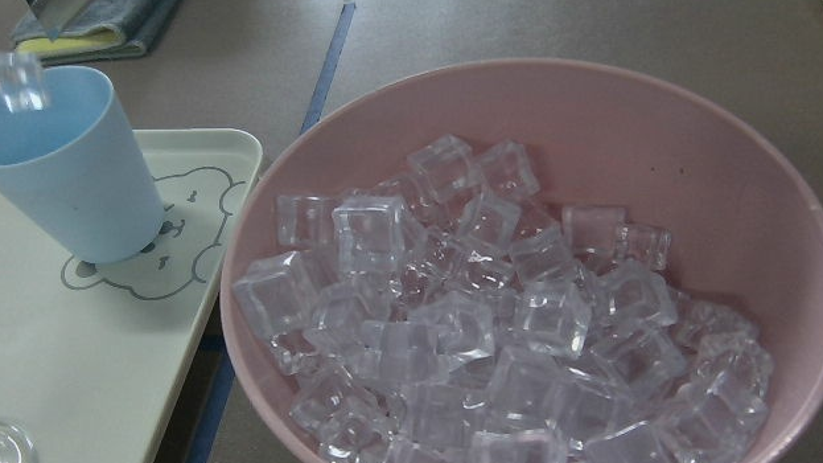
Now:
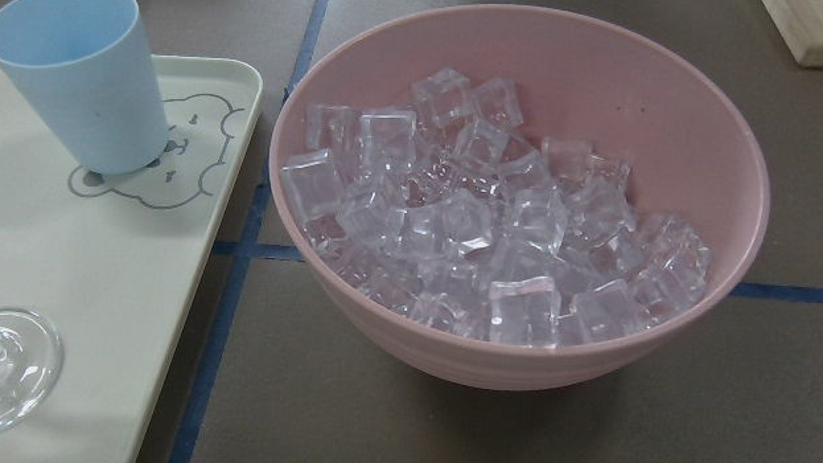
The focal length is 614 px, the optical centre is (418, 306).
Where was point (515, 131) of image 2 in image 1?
[532, 199]
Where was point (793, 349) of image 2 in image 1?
out of view
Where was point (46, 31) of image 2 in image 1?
[27, 121]
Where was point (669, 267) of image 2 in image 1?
[715, 391]
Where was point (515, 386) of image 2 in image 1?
out of view
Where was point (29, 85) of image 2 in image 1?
[0, 184]
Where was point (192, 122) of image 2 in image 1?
[190, 199]
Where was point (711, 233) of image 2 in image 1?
[774, 330]
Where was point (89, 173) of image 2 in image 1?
[81, 264]
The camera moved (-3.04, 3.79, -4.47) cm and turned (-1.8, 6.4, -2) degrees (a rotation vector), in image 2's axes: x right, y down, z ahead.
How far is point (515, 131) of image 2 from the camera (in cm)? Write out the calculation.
Same point in image 1: (532, 199)
Lens distortion: small
With the camera's turn undone = (532, 199) rotated by (1.8, -6.4, 2) degrees = (467, 184)
Parallax in y = 184 - 131 = 53 px
Pixels from centre = 184 - 306 = -122 px
Depth = (focal length * move down - pixels from centre * move ahead) / parallax = (614 * 3.79 - (-122) * (-4.47)) / 53 = (2327.06 - 545.34) / 53 = 1781.72 / 53 = 33.6 cm
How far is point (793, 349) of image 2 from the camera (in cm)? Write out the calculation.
Same point in image 1: out of view, so can't triangulate
Depth by eye ≈ 31.1 cm
